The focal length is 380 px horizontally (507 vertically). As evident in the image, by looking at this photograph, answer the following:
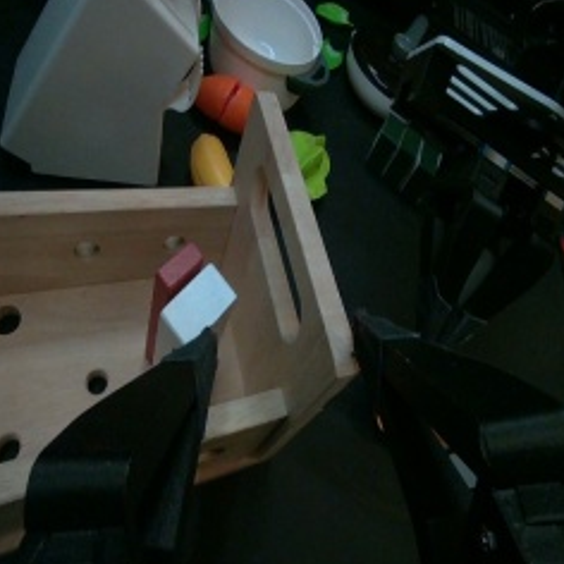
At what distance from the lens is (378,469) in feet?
0.92

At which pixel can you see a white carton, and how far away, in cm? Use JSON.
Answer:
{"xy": [106, 77], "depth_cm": 24.5}

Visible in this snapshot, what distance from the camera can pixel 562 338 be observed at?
16.39 inches

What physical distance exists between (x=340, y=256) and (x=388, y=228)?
0.224 ft

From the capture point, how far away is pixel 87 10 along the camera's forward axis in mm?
218

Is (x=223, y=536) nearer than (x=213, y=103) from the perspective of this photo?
Yes

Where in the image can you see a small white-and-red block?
(192, 297)

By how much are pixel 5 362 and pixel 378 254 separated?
301 millimetres

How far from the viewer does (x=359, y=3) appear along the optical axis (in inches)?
21.78

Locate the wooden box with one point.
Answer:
(115, 256)

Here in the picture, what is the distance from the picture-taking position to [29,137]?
257mm

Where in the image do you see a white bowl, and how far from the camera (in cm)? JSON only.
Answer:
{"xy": [268, 17], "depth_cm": 40.7}

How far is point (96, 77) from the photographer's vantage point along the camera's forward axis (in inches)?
9.58

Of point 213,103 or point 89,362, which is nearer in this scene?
point 89,362

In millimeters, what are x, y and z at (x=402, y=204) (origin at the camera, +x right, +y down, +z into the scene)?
(130, -63, 403)

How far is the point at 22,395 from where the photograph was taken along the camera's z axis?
0.22 metres

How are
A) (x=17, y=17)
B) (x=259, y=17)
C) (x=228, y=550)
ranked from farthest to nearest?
(x=259, y=17) → (x=17, y=17) → (x=228, y=550)

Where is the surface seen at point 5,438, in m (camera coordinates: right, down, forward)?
(-0.157, 0.067, 0.209)

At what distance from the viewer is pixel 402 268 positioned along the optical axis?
14.46 inches

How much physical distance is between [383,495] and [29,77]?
32.8 centimetres

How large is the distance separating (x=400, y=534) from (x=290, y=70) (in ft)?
1.01
